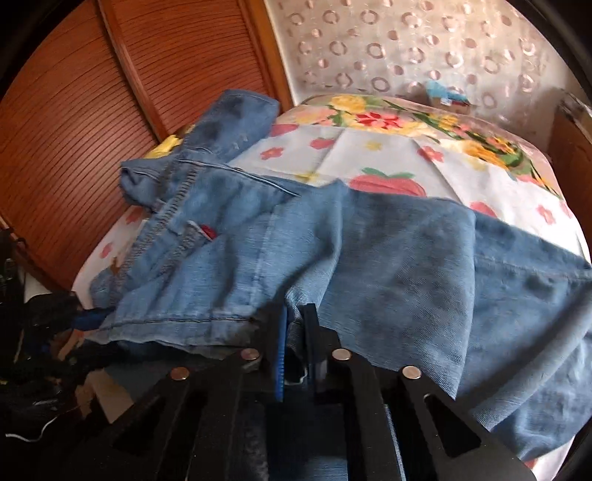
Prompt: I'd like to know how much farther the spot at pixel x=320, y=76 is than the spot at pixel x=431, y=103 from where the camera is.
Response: 43.1 centimeters

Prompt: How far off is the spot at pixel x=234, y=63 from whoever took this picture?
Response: 75.9 centimeters

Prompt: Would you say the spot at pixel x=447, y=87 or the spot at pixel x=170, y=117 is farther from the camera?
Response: The spot at pixel x=447, y=87

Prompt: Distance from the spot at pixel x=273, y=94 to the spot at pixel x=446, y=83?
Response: 131.5 centimeters

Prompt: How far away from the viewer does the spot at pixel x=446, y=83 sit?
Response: 108.7 centimeters

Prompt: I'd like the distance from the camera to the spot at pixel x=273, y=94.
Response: 104.6 centimeters

